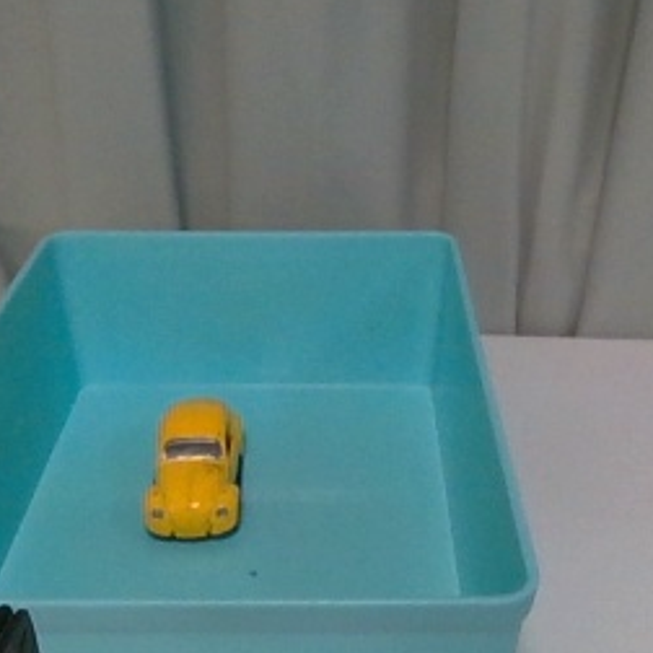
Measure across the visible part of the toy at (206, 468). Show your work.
True size ≈ 4.2 cm
Edges: (157, 466), (240, 470)
Size in the image = √((240 - 157)² + (470 - 466)²) = 83 px
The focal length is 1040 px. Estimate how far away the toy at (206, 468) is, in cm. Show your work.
Distance = focal length · true size / size in the image = 1040 · 4.2 / 83 = 52.6 cm
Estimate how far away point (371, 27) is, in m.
0.58
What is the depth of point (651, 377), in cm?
68.4
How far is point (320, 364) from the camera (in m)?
0.62
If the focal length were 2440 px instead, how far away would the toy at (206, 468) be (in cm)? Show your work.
Distance = focal length · true size / size in the image = 2440 · 4.2 / 83 = 123.5 cm
